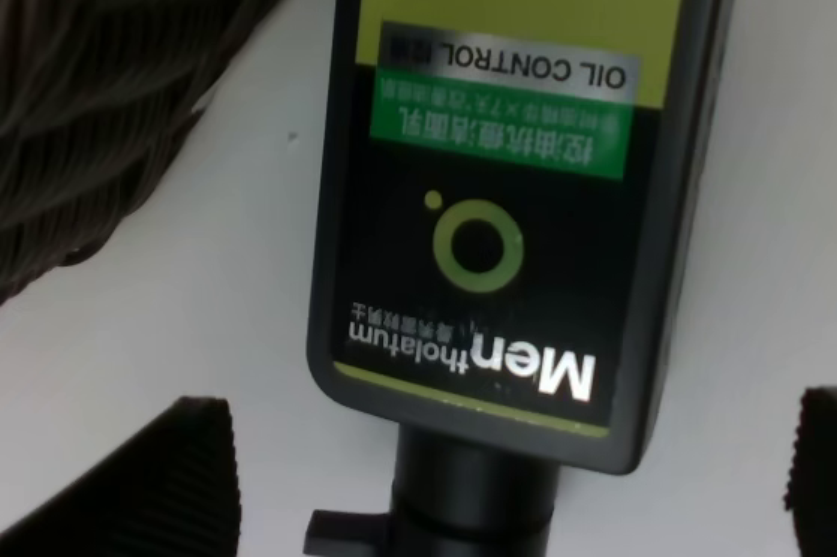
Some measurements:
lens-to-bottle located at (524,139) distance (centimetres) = 14
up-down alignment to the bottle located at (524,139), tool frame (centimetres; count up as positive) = 3
